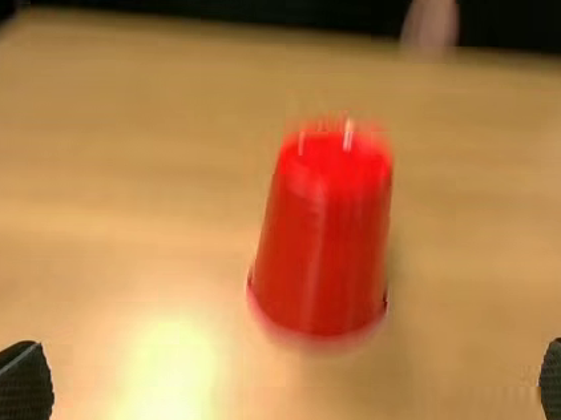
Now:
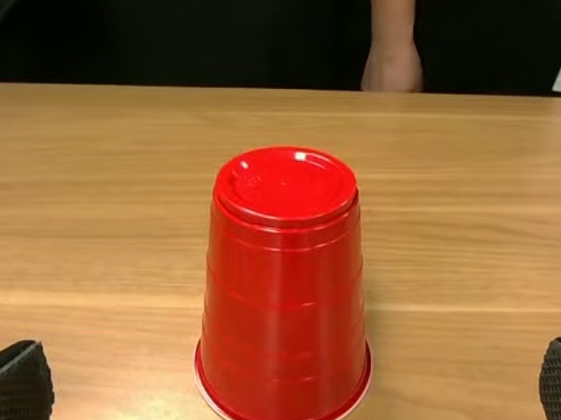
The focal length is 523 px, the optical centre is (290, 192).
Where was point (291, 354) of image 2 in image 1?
[327, 297]
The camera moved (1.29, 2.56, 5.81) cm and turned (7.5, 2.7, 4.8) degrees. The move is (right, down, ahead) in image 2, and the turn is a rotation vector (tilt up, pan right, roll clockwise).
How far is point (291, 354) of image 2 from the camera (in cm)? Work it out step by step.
In image 1: (327, 297)
Lens distortion: small
With the camera's turn undone = (327, 297) rotated by (-7.5, -2.7, -4.8) degrees = (315, 368)
Disparity in x = 315 - 291 = 24 px
Pixels from centre = 315 - 290 = 25 px
Depth = (focal length * move right - pixels from centre * move ahead) / disparity = (523 * 1.29 - 25 * 5.81) / 24 = (674.67 - 145.25) / 24 = 529.42 / 24 = 22.1 cm
